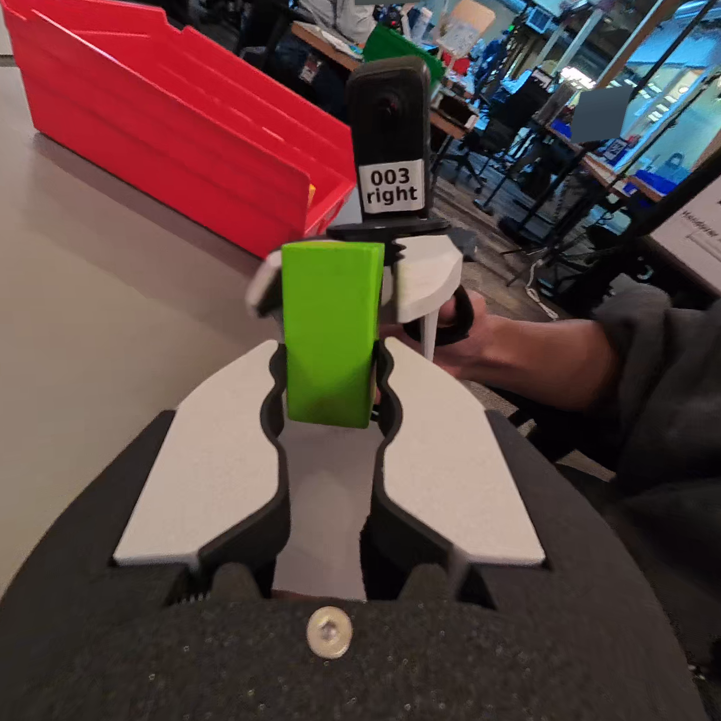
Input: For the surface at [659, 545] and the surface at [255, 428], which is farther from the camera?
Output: surface at [659, 545]
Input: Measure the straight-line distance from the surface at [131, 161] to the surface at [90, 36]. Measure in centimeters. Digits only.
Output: 15.1
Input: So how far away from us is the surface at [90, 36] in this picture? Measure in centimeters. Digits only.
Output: 36.6
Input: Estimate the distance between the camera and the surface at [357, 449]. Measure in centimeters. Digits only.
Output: 28.2
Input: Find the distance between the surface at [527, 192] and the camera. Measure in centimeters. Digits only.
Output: 478.5
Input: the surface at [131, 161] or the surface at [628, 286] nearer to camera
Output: surface at [131, 161]
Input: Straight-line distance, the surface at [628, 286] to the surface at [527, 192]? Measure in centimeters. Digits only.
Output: 229.3
